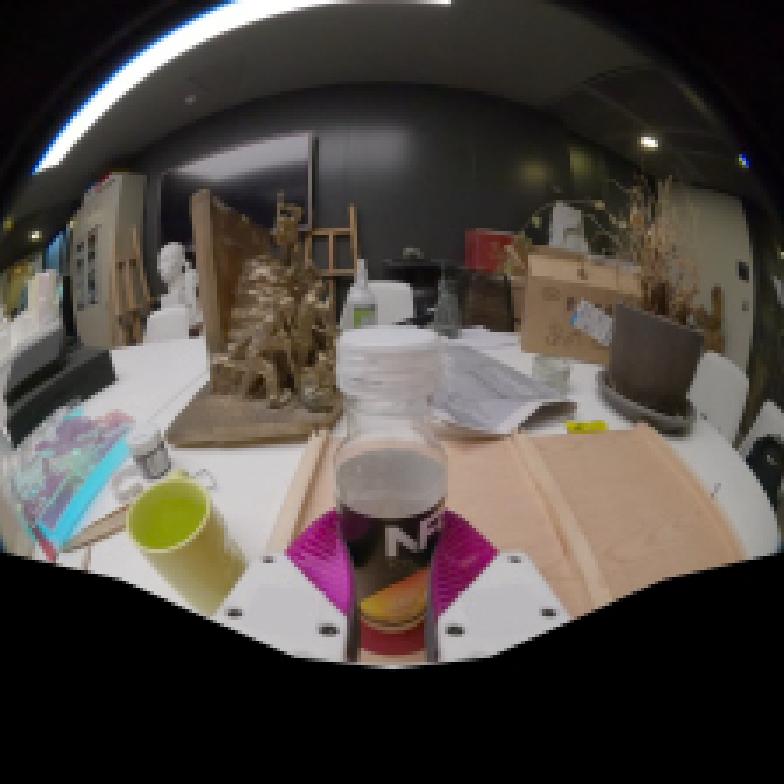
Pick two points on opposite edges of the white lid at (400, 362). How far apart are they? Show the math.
Real size: about 3.2 cm
Endpoints: (337, 362), (439, 362)
Size in the image = 439 - 337 = 102 px
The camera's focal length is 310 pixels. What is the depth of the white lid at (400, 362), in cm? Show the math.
Depth = focal length * real size / size in the image = 310 * 3.2 / 102 = 9.7 cm
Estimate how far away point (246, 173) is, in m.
1.736
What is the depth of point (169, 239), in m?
1.865
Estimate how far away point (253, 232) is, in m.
0.614
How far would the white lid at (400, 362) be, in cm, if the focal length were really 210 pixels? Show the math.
Depth = focal length * real size / size in the image = 210 * 3.2 / 102 = 6.6 cm
